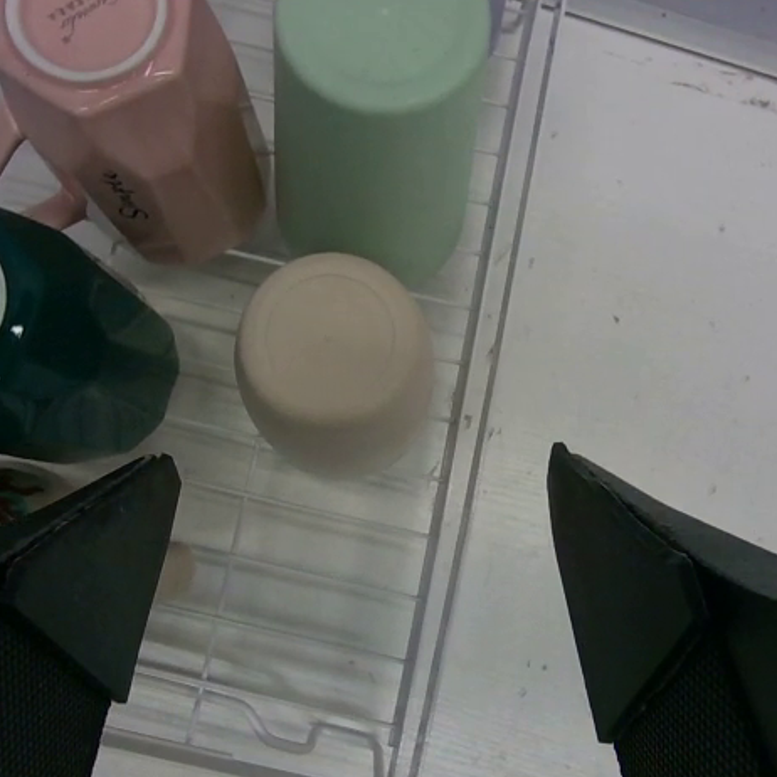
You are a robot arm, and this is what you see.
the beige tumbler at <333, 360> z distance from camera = 7.3 inches.
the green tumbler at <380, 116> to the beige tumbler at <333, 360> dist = 2.6 inches.
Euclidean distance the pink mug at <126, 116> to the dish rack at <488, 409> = 8.4 inches.
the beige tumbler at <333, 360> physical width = 2.3 inches.
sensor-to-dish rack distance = 13.3 inches.
